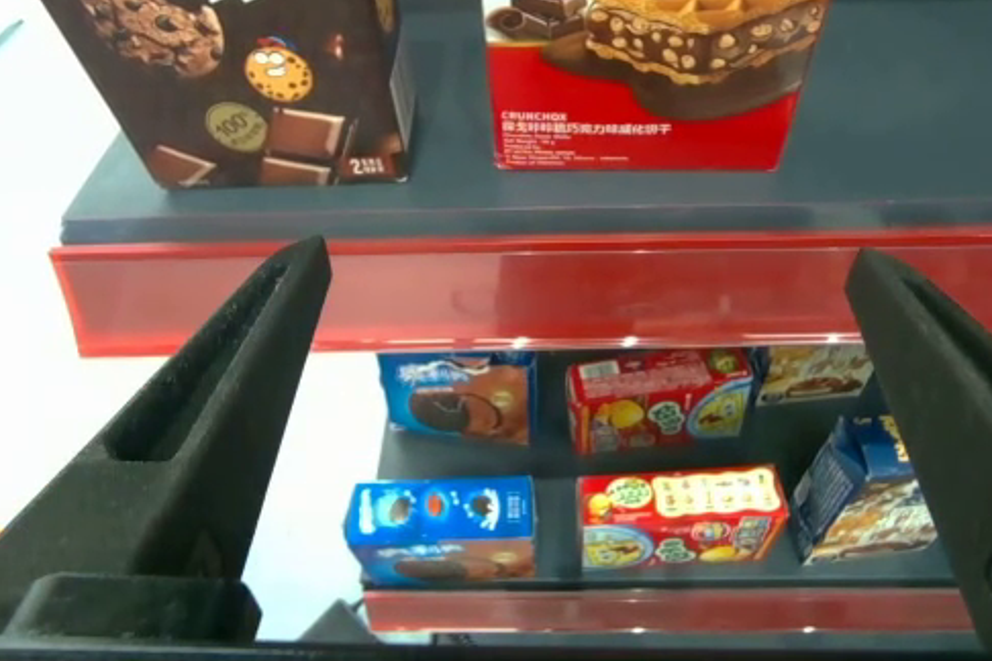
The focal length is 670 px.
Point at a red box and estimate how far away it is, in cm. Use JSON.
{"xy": [705, 517], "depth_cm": 44.7}
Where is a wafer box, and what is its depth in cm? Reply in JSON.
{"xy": [654, 27], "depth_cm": 17.8}
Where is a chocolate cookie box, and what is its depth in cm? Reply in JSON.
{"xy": [229, 23], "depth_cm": 17.4}
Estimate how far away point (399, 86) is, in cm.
20.5
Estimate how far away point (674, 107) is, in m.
0.197
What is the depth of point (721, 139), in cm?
20.7
